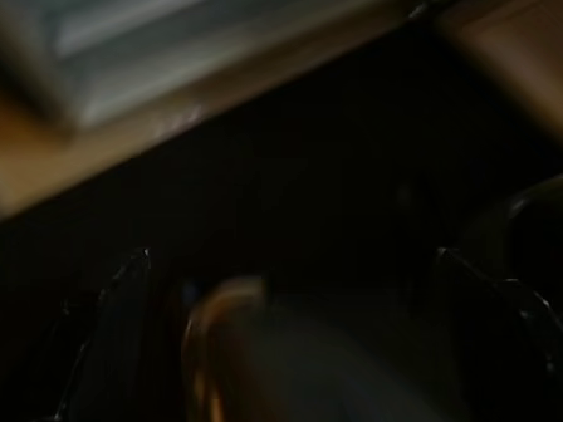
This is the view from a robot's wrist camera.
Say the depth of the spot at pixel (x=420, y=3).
68 cm.
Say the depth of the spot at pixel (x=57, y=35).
33 cm.
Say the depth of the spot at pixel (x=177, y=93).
60 cm.
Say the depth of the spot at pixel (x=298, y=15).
58 cm.
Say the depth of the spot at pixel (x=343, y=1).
60 cm.
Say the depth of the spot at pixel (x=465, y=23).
65 cm.
